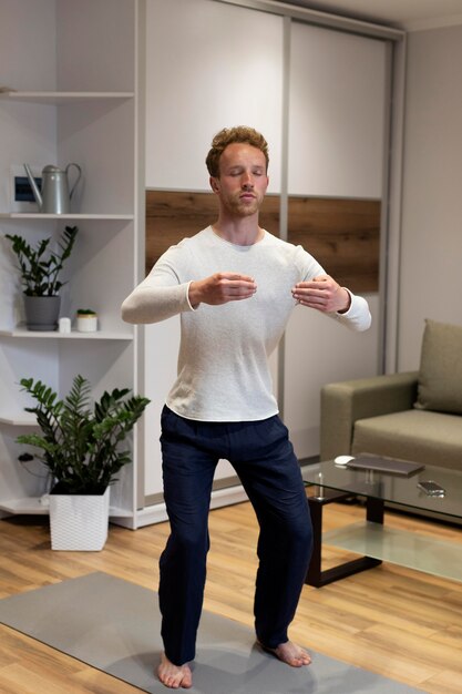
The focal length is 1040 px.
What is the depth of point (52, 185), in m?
4.36
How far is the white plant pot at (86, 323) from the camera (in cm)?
442.2
